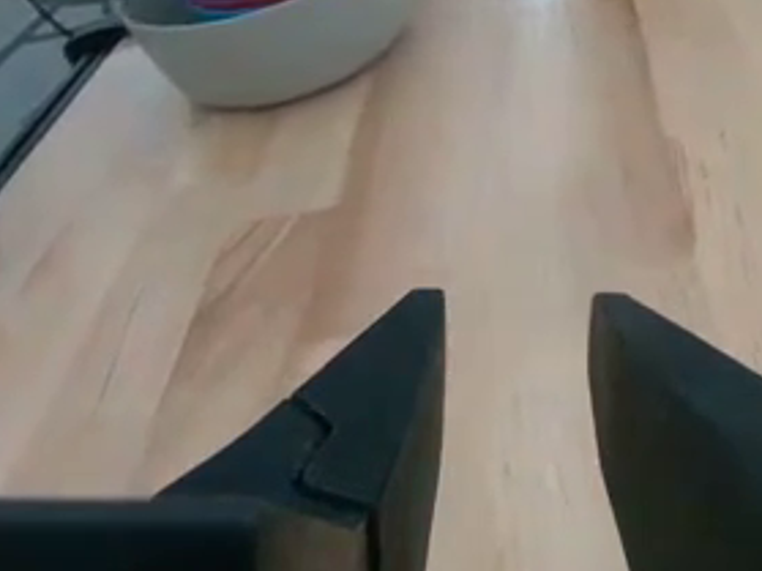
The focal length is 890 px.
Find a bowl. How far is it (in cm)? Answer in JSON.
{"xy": [252, 58], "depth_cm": 43.6}
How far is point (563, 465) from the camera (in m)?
0.245
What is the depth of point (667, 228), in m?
0.314
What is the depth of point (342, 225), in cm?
36.1
